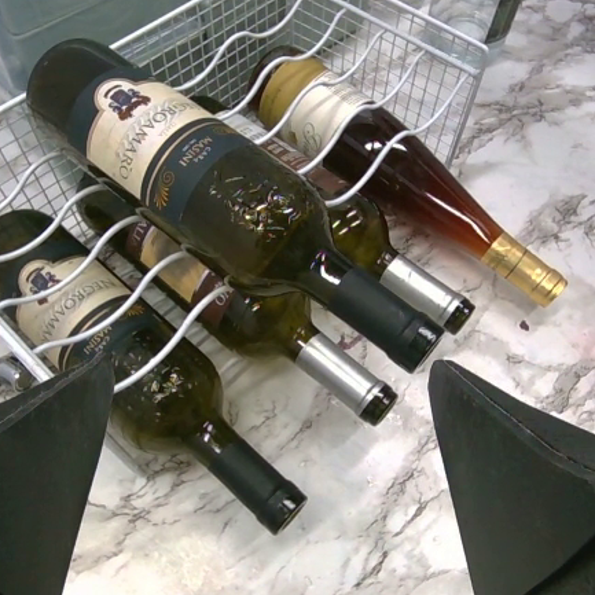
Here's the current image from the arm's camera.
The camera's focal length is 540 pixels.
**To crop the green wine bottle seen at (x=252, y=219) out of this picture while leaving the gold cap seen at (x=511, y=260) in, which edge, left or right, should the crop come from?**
Left.

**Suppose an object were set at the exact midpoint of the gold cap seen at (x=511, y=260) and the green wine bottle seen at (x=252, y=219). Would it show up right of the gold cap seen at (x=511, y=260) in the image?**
No.

